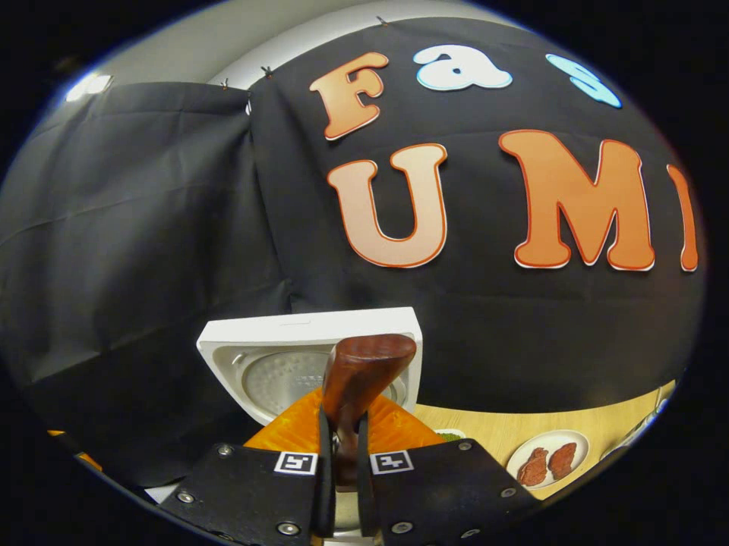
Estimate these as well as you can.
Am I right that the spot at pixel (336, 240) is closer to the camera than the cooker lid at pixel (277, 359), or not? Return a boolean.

False

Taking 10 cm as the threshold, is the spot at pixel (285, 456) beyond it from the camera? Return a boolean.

False

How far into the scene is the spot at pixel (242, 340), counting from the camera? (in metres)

0.193 m.

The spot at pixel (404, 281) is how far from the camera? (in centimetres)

57.4 cm.

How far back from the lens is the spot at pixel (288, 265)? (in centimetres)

80.5 cm.

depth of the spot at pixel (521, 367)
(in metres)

0.448 m.

